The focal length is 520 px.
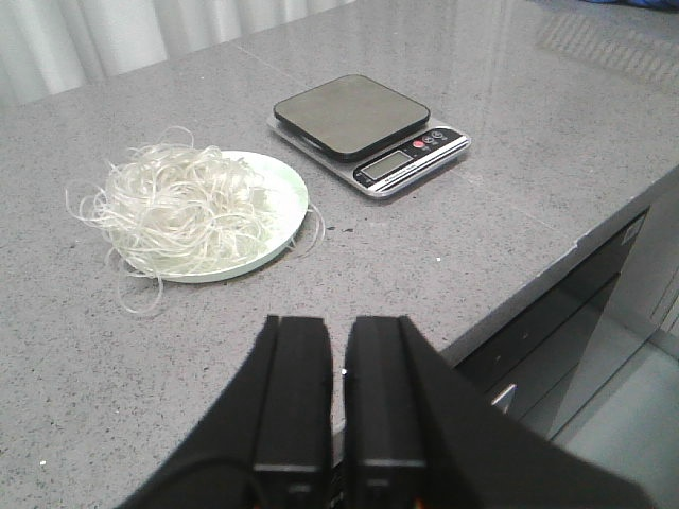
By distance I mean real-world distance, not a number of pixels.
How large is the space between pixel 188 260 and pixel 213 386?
0.349 ft

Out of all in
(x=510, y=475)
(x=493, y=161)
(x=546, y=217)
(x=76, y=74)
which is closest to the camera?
(x=510, y=475)

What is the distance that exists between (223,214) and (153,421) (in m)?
0.17

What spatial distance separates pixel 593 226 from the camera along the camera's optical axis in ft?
1.57

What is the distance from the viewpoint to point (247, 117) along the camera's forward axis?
0.66 metres

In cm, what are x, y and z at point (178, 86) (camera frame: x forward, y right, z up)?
(73.2, -22.6, 20.2)

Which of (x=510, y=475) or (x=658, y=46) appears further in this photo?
(x=658, y=46)

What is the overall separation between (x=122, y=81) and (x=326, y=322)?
0.54 metres

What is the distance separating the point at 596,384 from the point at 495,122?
3.184 feet

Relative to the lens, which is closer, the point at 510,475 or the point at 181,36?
the point at 510,475

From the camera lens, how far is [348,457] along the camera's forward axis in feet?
0.27

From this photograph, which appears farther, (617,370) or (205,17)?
(617,370)

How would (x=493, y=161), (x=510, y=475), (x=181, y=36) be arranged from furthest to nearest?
(x=181, y=36) → (x=493, y=161) → (x=510, y=475)

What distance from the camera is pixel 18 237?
0.50 metres

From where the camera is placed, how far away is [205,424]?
0.251 ft

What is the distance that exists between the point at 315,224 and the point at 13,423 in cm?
28.0

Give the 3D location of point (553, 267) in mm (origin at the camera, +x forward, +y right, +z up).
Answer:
(448, 182, -32)

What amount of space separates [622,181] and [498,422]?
52.9cm

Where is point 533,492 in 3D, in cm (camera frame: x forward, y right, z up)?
(6.0, 2.2, -3.0)

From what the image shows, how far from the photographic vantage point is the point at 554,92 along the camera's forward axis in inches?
26.54

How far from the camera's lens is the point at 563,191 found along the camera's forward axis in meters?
0.52

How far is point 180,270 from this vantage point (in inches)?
16.70

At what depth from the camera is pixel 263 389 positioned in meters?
0.09
